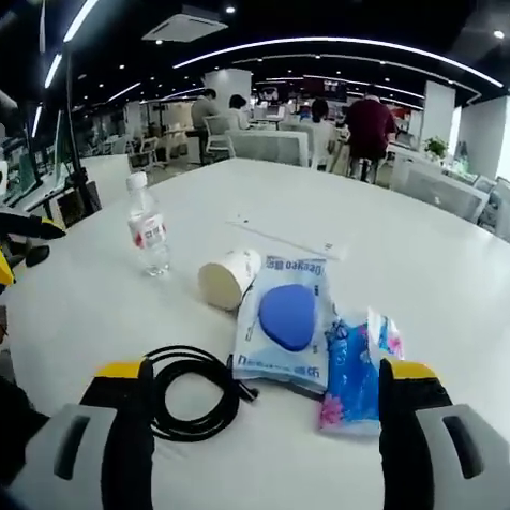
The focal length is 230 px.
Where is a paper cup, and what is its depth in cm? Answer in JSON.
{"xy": [229, 279], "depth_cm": 29.3}
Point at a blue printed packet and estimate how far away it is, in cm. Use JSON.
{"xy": [358, 370], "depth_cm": 20.8}
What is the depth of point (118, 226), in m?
0.54
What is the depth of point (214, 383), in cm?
23.1
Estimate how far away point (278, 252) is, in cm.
44.3
